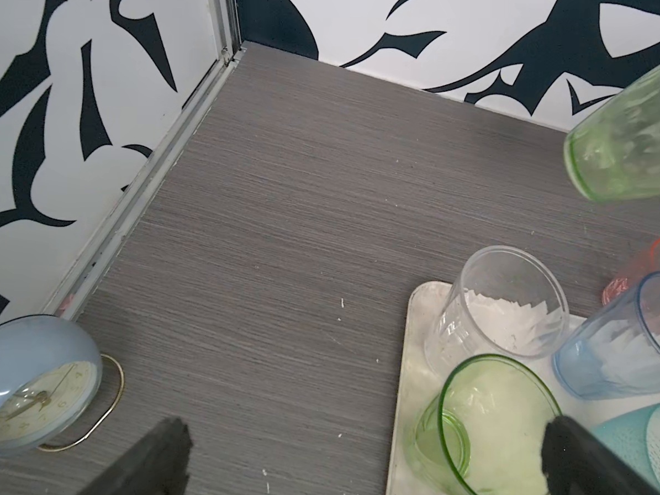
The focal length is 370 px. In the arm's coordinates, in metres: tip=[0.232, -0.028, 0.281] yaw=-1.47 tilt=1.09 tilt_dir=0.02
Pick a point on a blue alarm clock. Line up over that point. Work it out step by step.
Blue alarm clock: at (20, 387)
Going straight down, the gripper lands at: (310, 488)
Error right in the picture ≈ -0.199 m
Error up in the picture ≈ 0.048 m
Picture right, in the arm's axes = (cos(yaw), sin(yaw)) = (cos(-1.47), sin(-1.47)) = (0.101, -0.995)
Picture up, in the arm's axes = (-sin(yaw), cos(yaw)) = (0.995, 0.101)
Move = error right × picture right + error up × picture up = -0.199 × (0.101, -0.995) + 0.048 × (0.995, 0.101) = (0.028, 0.203) m
Goal = tip + move = (0.232, -0.028) + (0.028, 0.203) = (0.260, 0.175) m
Length of the move = √(0.028² + 0.203²) = 0.205 m
Already lined up (within 0.02 m)? 0.205 ≥ 0.02, so no
